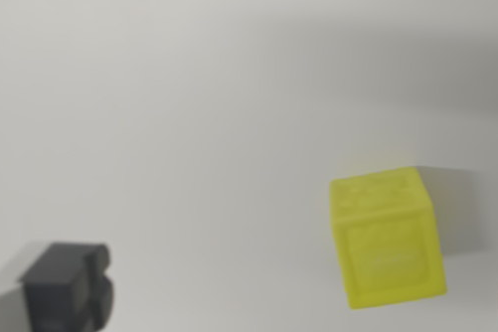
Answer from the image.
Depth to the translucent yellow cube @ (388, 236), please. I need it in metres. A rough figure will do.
0.26

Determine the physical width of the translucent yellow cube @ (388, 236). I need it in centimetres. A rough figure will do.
5

